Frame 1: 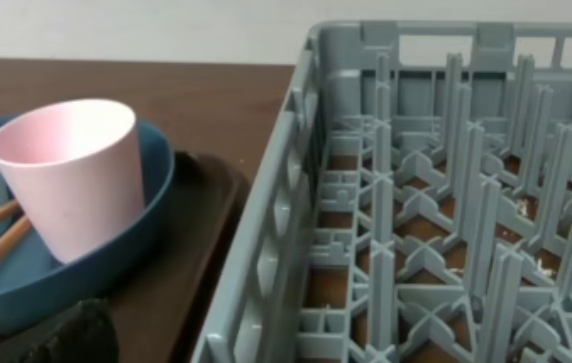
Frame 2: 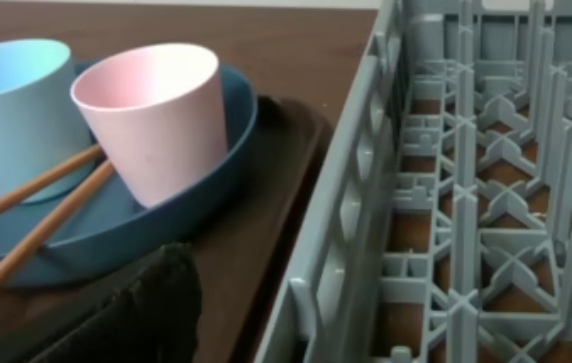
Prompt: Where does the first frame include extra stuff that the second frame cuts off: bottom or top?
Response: top

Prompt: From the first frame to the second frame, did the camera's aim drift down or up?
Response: down

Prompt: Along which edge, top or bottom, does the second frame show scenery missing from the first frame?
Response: bottom

